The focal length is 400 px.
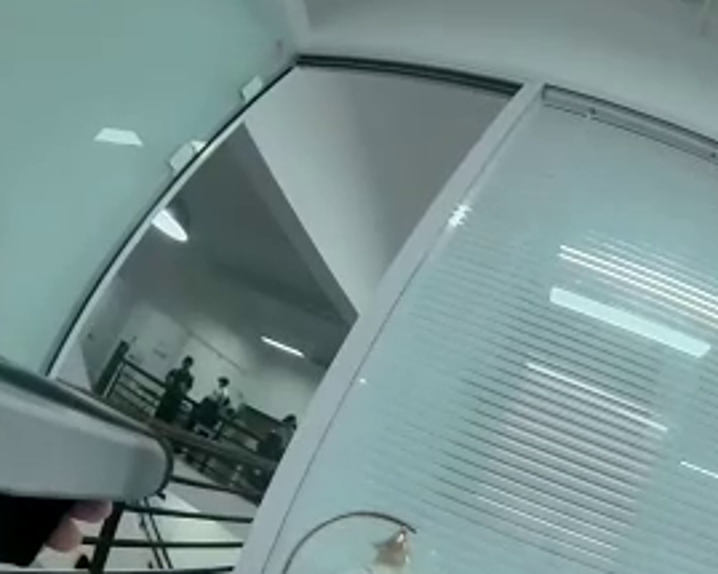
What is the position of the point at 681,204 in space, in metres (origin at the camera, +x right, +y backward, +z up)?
(0.730, -0.774, 0.248)

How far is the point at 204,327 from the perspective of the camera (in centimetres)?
480.8

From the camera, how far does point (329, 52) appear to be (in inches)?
57.60

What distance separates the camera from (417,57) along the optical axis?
1.304 m

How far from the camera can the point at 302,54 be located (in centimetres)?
152.9

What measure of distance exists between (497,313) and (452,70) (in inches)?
33.94

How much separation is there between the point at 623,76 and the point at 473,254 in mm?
833

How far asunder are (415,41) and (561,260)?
101.1cm

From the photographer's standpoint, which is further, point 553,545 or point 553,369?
point 553,369

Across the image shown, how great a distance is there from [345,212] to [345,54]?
3.270 feet

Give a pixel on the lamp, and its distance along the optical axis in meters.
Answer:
(399,543), 0.482 meters

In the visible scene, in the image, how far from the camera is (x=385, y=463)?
25.56 inches

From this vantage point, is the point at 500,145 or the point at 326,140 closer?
the point at 500,145

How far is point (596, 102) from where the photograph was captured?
1008 millimetres

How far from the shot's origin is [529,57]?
3.877 ft

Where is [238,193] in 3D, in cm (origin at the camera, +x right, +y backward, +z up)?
(-88.4, -322.0, 68.4)

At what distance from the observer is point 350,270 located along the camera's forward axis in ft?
8.346

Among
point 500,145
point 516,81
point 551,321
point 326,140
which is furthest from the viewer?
point 326,140
